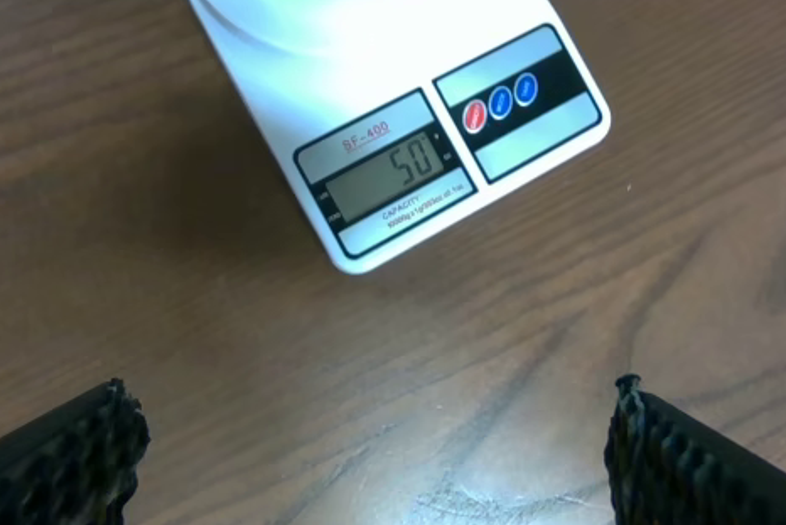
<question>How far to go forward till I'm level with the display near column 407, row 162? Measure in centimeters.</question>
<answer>16.6 centimeters</answer>
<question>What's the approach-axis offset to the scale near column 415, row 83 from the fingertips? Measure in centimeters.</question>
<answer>18.5 centimeters</answer>
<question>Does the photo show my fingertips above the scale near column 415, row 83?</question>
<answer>No</answer>
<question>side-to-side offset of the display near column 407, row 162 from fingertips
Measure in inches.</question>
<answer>0.5 inches right</answer>
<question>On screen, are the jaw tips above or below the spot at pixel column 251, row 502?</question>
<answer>Above</answer>
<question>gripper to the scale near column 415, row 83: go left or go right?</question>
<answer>Right</answer>
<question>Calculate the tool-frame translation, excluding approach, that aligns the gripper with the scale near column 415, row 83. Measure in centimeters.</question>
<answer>1.7 centimeters right, 2.1 centimeters up</answer>
